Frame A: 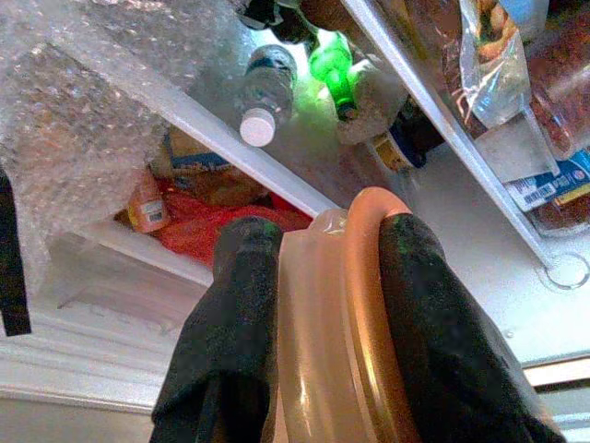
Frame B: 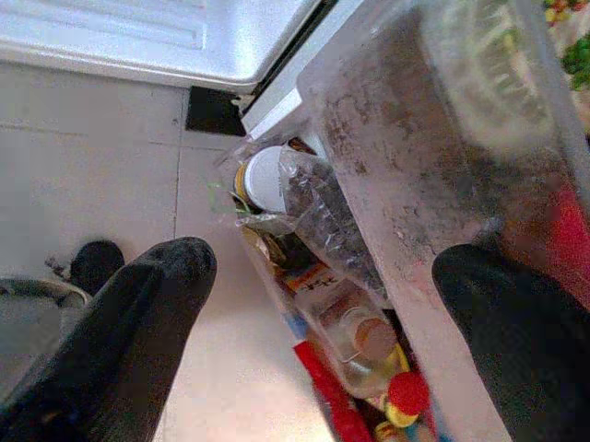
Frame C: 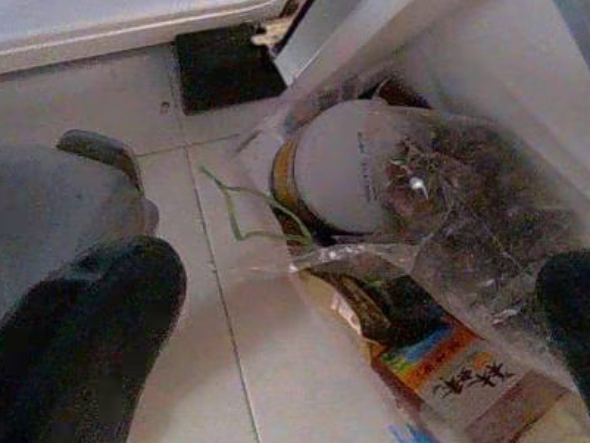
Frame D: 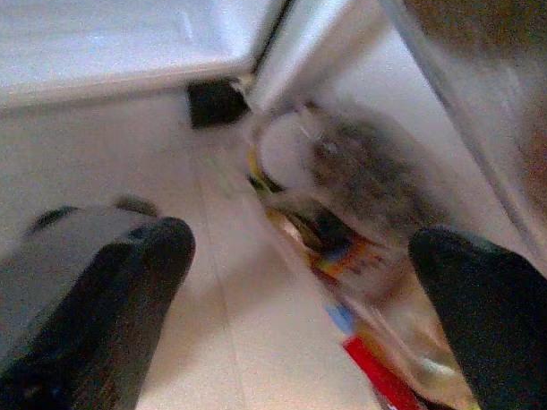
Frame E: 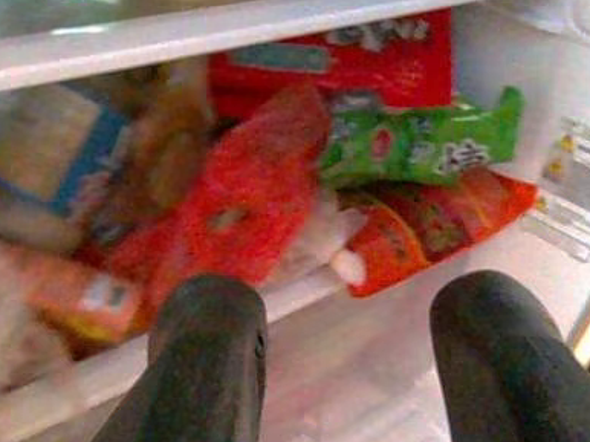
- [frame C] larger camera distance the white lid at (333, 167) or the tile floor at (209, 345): tile floor
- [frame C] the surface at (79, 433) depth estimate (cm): 7
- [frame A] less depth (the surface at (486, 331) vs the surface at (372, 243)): surface at (486, 331)
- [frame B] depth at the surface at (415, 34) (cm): 9
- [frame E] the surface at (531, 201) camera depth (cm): 45
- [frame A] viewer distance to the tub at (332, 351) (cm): 7
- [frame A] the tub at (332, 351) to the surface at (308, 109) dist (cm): 52
